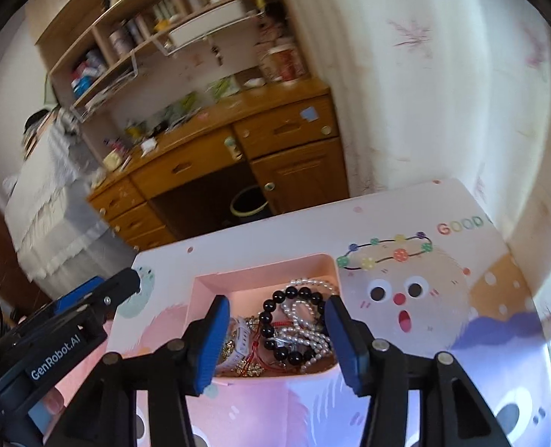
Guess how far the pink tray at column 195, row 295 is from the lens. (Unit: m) Depth: 0.268 m.
